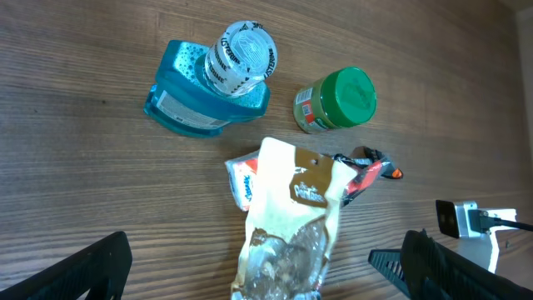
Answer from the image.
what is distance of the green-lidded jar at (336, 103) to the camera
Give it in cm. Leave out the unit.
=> 28.9
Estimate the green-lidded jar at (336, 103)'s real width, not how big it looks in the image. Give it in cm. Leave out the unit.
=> 6.0
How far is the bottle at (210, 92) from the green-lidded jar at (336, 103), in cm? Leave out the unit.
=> 16.8
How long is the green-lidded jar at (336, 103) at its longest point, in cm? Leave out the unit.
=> 10.1
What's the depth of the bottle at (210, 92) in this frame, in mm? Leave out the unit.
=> 161
